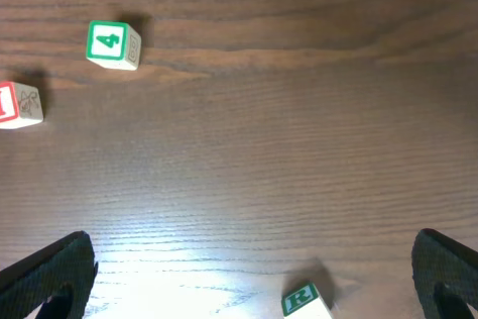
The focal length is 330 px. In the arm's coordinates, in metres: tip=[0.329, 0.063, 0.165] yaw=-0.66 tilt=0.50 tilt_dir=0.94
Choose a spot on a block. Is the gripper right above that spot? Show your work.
Block: pixel (7, 100)
Going straight down, the gripper lands at: (252, 192)
Gap right in the picture ≈ -0.184 m
Gap up in the picture ≈ 0.071 m
Picture right, in the arm's axes = (cos(yaw), sin(yaw)) = (cos(-0.66), sin(-0.66)) = (0.790, -0.613)
Picture up, in the arm's axes = (-sin(yaw), cos(yaw)) = (0.613, 0.790)
Move = gap right * picture right + gap up * picture up = -0.184 * (0.790, -0.613) + 0.071 * (0.613, 0.790) = (-0.102, 0.169) m
New position = tip + move = (0.329, 0.063) + (-0.102, 0.169) = (0.227, 0.232) m
Length of the move = sqrt((-0.102)^2 + 0.169^2) = 0.197 m
Lined up (within 0.02 m)? 0.197 >= 0.02, so no
